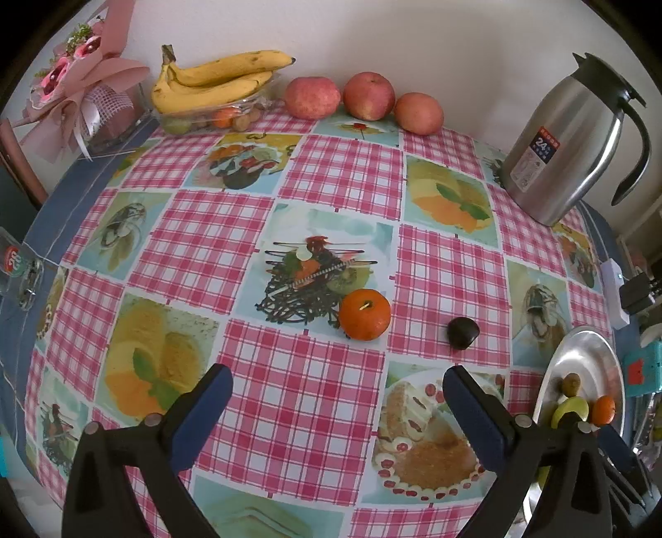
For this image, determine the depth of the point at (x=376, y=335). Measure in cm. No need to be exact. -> Approximately 17 cm.
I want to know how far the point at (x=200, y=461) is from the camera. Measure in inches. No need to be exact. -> Approximately 5 in.
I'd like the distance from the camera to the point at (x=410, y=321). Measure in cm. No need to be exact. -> Approximately 20 cm.
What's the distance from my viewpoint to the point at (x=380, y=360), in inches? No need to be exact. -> Approximately 7 in.
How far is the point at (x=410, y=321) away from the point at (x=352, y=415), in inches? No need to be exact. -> Approximately 3 in.
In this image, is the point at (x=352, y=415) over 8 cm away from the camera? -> Yep.
